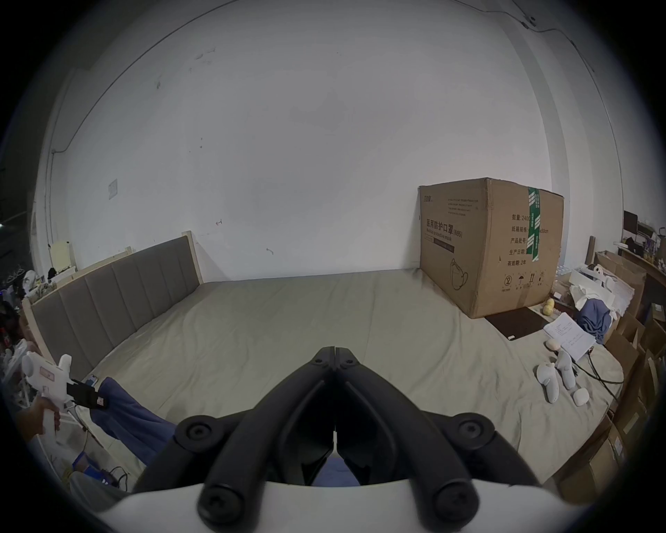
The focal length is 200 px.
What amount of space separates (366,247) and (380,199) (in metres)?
0.297

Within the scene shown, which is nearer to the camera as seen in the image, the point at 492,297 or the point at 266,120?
the point at 492,297

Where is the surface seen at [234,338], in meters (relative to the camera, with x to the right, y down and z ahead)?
(-0.349, 0.254, 0.619)

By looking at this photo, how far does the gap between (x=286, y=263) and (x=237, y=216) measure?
43.9 cm

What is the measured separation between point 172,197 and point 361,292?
1.470 metres

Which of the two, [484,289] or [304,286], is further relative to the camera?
[304,286]

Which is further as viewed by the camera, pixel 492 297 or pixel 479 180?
pixel 492 297

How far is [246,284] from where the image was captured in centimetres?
113.7

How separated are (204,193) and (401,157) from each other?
4.128ft

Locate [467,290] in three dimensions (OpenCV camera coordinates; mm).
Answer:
(516, 90, 643)

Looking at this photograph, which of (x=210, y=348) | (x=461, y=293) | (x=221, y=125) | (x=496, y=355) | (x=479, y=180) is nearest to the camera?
(x=496, y=355)

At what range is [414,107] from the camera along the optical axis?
86.5 cm

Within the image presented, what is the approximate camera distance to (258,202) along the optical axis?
1097mm

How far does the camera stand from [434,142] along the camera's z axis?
3.063 feet

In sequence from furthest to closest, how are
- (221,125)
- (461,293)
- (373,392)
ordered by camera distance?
(221,125), (461,293), (373,392)

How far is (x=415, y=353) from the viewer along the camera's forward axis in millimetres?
498

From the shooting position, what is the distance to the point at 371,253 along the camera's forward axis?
1173 mm

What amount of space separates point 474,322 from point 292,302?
29.66 inches

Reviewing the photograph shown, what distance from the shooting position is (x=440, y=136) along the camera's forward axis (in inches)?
36.01

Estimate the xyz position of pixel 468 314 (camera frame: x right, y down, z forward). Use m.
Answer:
(0.516, 0.179, 0.621)

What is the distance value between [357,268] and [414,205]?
51.6 centimetres

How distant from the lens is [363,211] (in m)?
1.098

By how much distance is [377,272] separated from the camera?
1.131 m
